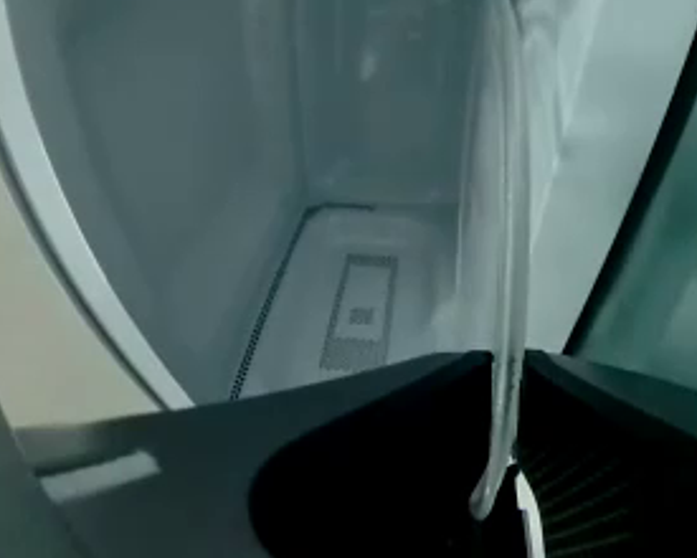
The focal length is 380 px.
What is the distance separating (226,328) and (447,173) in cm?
26.1

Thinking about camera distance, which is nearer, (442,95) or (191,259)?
(191,259)

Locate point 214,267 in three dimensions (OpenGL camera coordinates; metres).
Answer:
(-0.096, 0.006, -0.297)

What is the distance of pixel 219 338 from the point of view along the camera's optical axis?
0.981 ft

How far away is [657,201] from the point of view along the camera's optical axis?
100mm

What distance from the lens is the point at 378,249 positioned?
0.421 m

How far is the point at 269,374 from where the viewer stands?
12.76 inches

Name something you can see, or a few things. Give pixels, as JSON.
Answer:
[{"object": "turntable plate", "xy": [513, 166]}]

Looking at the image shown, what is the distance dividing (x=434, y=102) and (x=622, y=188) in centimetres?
28.0

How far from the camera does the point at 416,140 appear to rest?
14.96 inches

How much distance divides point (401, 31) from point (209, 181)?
203 millimetres

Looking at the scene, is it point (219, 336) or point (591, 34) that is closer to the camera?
point (591, 34)

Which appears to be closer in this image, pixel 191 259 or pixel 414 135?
pixel 191 259

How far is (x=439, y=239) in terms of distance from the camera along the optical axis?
41.4cm

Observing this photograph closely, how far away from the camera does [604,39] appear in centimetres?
7.0

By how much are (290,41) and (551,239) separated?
0.988ft

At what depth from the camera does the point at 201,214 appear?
0.277m

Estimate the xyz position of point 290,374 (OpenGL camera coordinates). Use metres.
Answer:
(-0.047, -0.075, -0.329)
